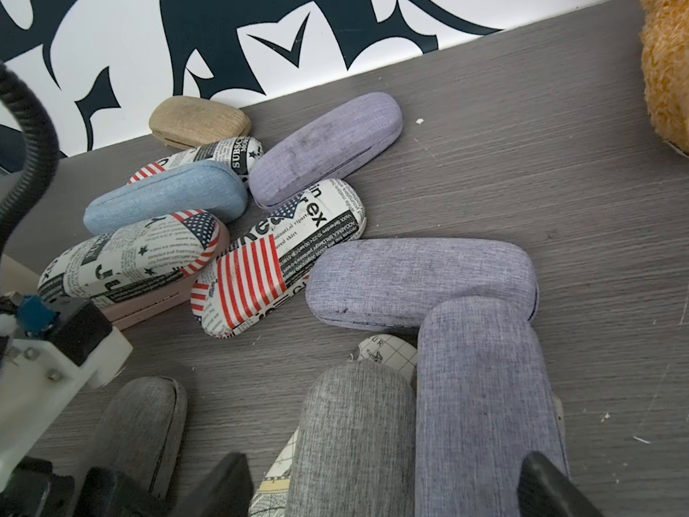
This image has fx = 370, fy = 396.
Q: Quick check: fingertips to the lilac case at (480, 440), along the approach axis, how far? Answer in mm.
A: I'd say 43 millimetres.
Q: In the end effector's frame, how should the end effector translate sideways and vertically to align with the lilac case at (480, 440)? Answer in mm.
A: You'd move 37 millimetres to the right and 44 millimetres down.
